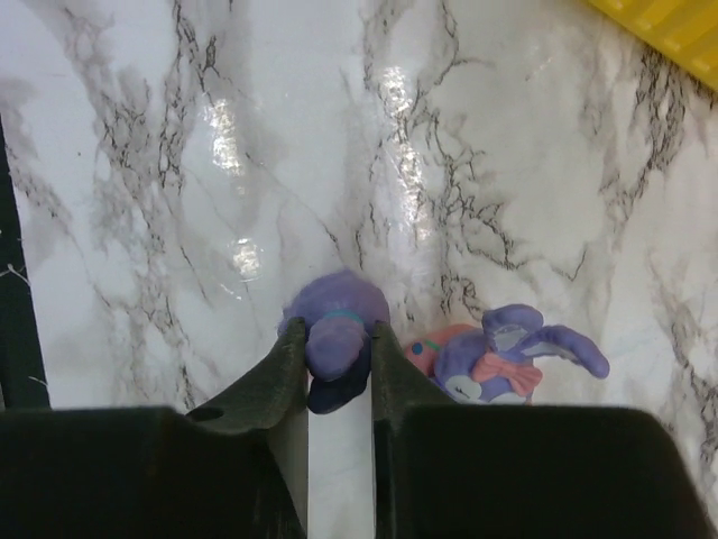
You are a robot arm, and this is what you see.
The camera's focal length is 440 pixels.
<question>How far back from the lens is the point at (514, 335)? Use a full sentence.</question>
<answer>Relative to the camera, the point at (514, 335) sits at a depth of 13.4 cm.</answer>
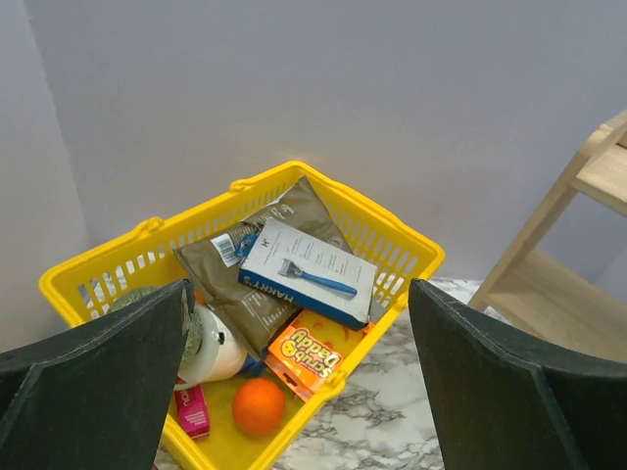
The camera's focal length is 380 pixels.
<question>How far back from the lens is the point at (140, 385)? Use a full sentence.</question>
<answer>Relative to the camera, the point at (140, 385) sits at a depth of 10.6 cm.</answer>
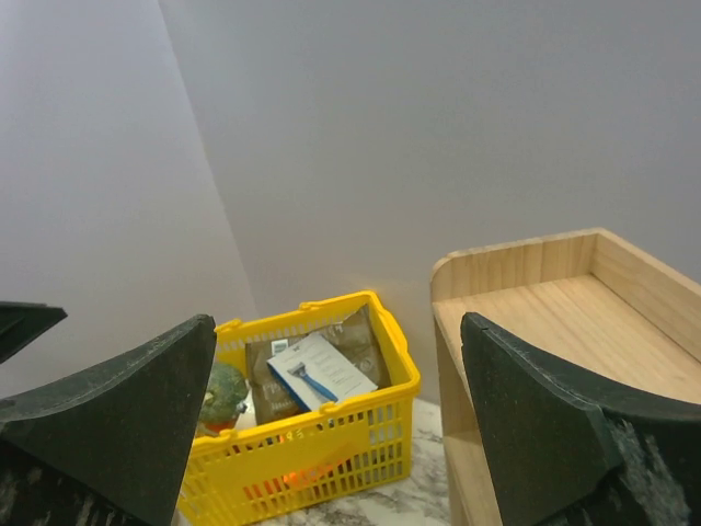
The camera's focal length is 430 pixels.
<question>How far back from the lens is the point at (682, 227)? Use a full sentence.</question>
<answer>Relative to the camera, the point at (682, 227) sits at a depth of 53.4 cm.</answer>
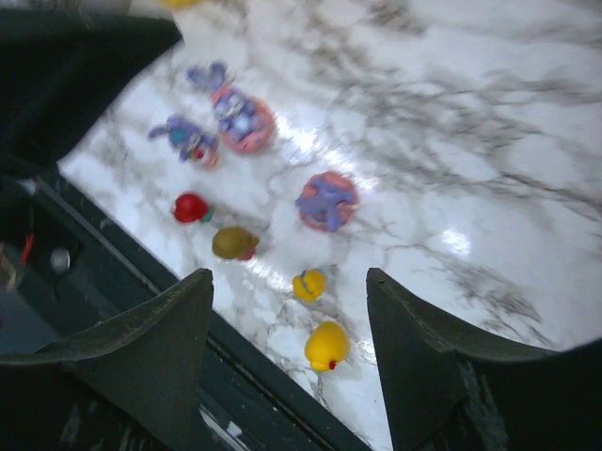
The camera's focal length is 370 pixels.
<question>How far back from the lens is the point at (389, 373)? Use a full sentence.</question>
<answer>Relative to the camera, the point at (389, 373) sits at a depth of 10.9 cm.</answer>
